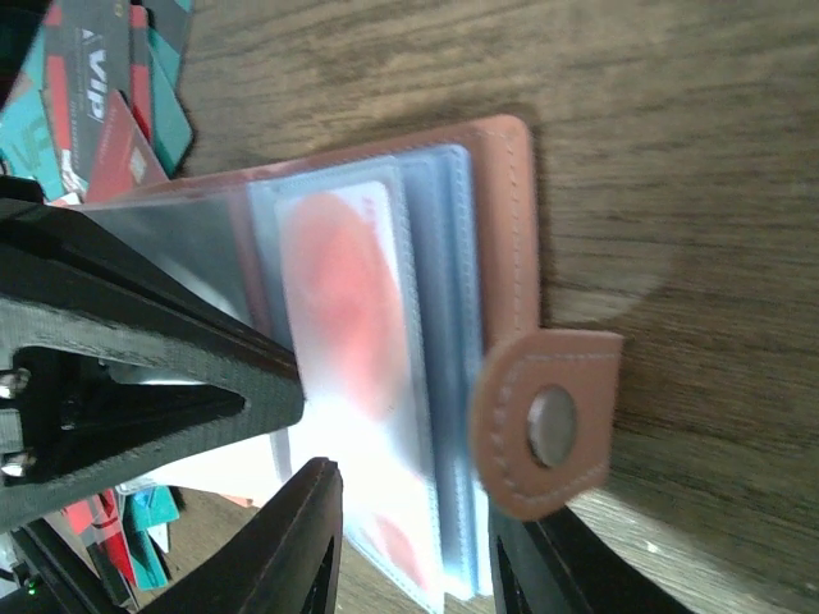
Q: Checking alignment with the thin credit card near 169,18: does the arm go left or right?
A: left
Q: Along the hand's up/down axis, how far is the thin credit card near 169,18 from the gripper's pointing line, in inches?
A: 3.4 inches up
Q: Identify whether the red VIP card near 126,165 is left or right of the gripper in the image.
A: left
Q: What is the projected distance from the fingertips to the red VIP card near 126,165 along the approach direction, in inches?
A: 4.4 inches
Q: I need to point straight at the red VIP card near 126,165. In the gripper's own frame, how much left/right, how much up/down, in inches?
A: 4.1 inches left, then 1.7 inches up
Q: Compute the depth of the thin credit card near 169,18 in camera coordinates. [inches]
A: 5.9 inches
